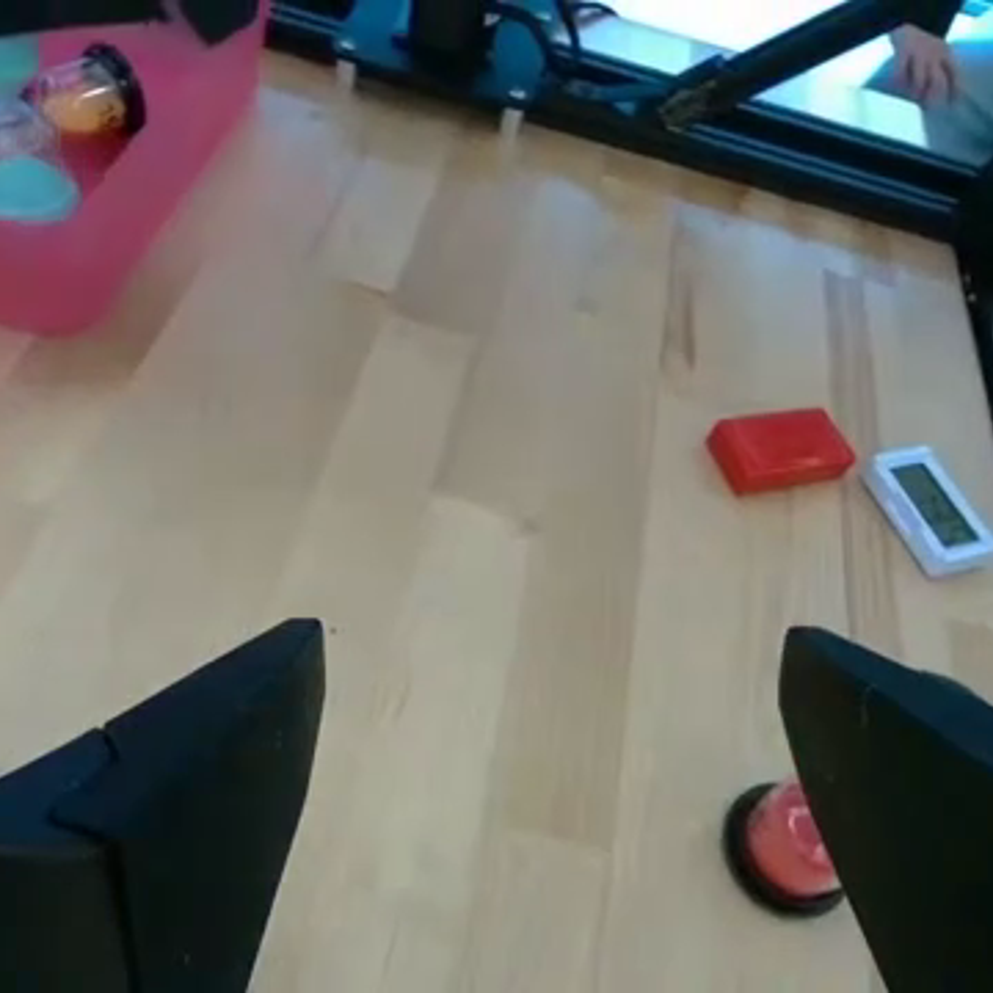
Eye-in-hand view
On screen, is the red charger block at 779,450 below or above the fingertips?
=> above
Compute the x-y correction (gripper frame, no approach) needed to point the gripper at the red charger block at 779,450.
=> 5.3 inches to the right, 2.5 inches down
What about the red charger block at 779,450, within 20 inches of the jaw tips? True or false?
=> true
